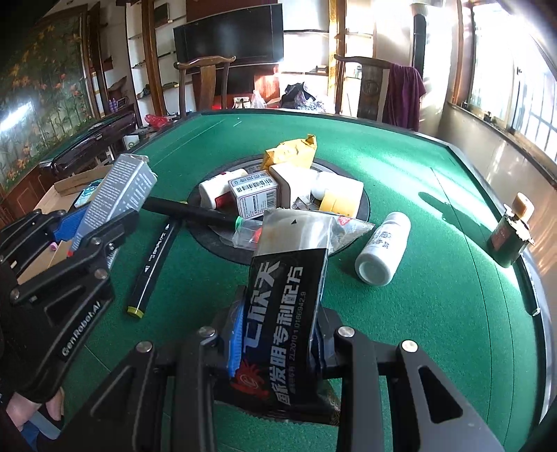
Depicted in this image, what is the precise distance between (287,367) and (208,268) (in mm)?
136

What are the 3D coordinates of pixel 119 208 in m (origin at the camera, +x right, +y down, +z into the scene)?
(-0.107, -0.019, 0.117)

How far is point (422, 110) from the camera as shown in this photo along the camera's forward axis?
48.64 inches

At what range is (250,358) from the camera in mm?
82

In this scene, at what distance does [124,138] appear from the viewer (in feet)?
7.032

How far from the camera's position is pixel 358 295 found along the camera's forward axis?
165 millimetres

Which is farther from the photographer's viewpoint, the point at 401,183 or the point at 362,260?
the point at 401,183

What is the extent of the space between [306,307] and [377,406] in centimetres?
4.7

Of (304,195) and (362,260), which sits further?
(304,195)

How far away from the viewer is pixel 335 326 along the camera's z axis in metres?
0.081

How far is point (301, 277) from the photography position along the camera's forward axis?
0.089 meters

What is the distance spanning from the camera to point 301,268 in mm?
91

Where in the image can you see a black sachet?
(278, 309)

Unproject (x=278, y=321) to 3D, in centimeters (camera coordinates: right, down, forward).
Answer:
(0.1, 3.6, 8.4)

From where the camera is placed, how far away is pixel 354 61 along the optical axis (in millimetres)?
845

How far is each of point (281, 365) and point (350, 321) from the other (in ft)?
0.304

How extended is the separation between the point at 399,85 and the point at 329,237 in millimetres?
1204

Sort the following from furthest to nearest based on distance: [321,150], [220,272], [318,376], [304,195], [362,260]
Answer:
[321,150] → [304,195] → [220,272] → [362,260] → [318,376]
